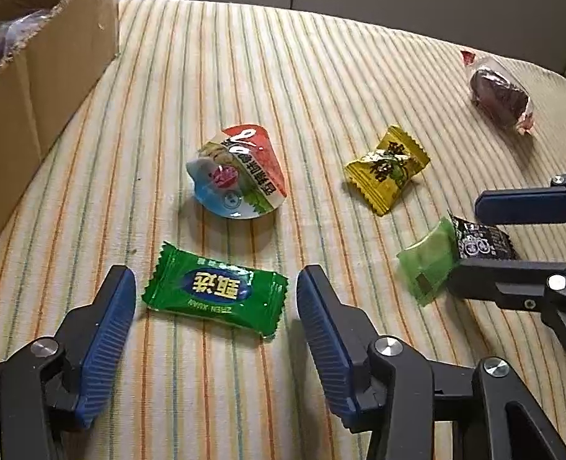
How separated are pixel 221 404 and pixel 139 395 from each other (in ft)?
0.08

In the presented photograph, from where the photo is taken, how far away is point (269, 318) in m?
0.12

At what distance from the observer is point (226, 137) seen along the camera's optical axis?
149 millimetres

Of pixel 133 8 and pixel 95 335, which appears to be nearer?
pixel 95 335

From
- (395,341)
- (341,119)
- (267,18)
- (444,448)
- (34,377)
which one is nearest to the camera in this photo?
(34,377)

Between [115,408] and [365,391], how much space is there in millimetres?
71

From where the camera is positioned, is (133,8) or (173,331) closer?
(173,331)

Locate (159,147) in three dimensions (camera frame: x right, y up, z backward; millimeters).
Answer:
(-53, 35, -157)

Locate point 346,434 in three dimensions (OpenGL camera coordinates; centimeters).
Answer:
(2.3, -6.6, -11.0)

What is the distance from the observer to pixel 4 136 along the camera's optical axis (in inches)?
3.77

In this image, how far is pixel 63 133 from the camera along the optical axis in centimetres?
14.7

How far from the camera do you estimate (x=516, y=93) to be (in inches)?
8.65

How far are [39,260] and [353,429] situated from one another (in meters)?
0.11

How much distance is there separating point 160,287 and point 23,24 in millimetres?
136

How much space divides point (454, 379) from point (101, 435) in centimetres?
9.5

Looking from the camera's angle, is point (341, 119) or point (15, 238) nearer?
point (15, 238)

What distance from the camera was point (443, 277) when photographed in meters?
0.15

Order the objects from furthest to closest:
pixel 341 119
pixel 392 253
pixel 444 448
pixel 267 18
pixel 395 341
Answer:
pixel 267 18, pixel 341 119, pixel 392 253, pixel 444 448, pixel 395 341

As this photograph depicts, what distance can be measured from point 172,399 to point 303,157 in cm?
11.8

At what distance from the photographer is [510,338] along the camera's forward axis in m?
0.15

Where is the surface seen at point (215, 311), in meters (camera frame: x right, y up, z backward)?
(-0.021, -0.026, -0.120)

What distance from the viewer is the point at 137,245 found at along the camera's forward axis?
13.0 cm

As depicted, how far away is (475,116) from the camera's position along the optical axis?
0.785ft
